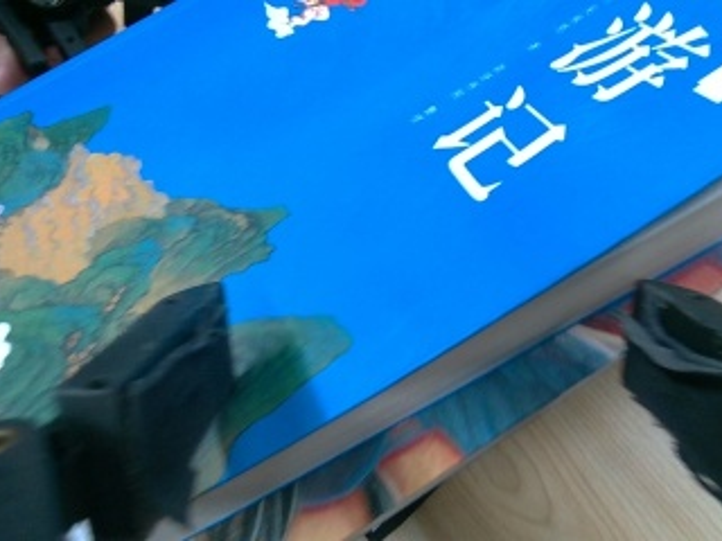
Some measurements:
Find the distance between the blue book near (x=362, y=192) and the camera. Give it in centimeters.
Around 11.4 cm.

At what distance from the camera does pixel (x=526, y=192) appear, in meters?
Somewhere near 0.098 m.

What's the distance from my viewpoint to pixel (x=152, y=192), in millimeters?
Around 125 mm.

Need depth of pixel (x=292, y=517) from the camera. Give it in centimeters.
Depth: 11.5 cm.

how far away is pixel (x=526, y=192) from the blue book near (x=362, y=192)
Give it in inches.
It's about 1.5 in.

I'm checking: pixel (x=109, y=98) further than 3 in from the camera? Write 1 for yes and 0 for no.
1

